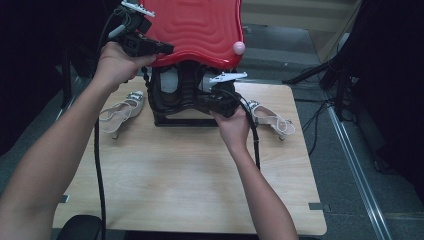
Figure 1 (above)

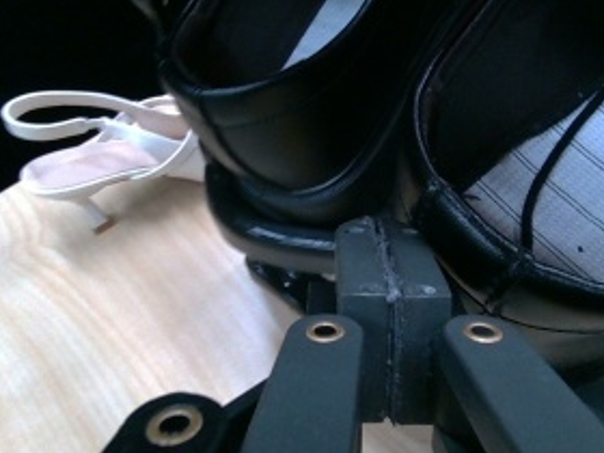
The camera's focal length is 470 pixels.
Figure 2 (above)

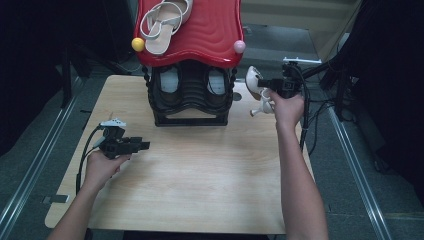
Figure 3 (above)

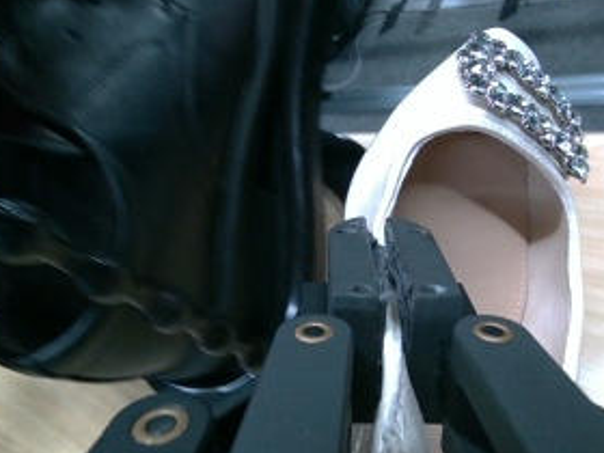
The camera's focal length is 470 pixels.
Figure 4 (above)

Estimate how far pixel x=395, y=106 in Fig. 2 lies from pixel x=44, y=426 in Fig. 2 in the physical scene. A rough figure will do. roughly 29 cm
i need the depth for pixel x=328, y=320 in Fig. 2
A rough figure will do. roughly 8 cm
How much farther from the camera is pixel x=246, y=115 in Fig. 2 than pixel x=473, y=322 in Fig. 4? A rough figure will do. 9 cm
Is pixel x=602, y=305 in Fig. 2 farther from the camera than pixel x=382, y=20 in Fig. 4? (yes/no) no
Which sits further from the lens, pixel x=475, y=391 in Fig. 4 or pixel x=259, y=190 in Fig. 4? pixel x=259, y=190 in Fig. 4
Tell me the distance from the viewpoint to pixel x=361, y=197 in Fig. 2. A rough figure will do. roughly 20 cm
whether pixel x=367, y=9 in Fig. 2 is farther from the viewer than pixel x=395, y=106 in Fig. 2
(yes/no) no
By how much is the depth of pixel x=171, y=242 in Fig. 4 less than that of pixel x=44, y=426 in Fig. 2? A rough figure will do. 12 cm
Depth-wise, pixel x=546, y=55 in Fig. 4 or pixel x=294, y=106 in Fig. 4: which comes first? pixel x=294, y=106 in Fig. 4
